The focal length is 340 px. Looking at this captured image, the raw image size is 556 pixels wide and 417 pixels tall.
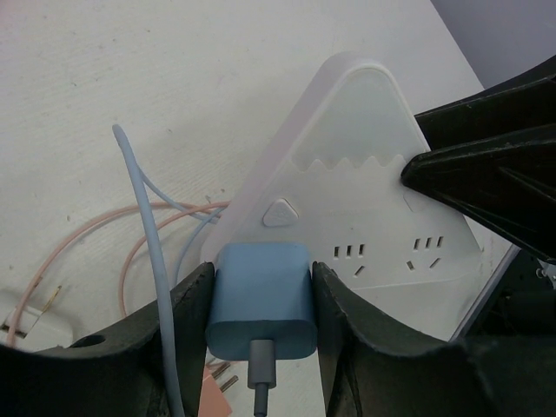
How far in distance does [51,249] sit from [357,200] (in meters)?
0.205

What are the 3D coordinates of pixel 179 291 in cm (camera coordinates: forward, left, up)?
(10.8, 3.3, -2.6)

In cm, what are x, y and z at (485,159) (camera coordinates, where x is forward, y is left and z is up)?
(13.5, -8.1, 2.1)

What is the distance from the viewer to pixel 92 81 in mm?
261

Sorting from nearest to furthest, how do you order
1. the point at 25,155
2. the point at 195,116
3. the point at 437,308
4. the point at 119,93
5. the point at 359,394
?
the point at 359,394 → the point at 25,155 → the point at 119,93 → the point at 195,116 → the point at 437,308

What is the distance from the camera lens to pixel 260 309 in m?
0.122

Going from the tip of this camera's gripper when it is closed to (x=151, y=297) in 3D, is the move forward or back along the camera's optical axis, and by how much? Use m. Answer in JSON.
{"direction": "forward", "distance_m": 0.098}

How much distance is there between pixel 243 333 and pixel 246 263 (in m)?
0.028

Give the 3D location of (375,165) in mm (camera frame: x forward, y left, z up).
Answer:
(145, -39, 20)

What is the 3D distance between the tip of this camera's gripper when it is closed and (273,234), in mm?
15

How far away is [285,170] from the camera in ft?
0.458

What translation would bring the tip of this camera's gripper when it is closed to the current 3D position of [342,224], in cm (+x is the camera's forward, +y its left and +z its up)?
(0.8, -3.5, 1.8)

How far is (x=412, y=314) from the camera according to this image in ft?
1.151

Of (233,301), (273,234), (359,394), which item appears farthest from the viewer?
(273,234)

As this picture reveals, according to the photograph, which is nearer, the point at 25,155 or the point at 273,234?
the point at 273,234

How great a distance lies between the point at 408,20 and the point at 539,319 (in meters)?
0.404

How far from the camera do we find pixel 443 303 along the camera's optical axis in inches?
14.72

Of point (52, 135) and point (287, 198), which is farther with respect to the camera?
point (52, 135)

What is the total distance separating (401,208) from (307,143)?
0.058 m

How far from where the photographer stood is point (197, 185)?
0.919 ft

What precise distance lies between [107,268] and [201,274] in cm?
14.7

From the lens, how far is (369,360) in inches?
2.26

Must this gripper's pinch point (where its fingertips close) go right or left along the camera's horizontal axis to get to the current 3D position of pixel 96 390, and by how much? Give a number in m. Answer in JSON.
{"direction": "left", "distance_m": 0.020}

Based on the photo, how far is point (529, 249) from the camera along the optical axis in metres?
0.151

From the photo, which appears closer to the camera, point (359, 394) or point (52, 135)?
point (359, 394)

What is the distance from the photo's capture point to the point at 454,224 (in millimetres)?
168

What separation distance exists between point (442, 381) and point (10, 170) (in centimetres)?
27.9
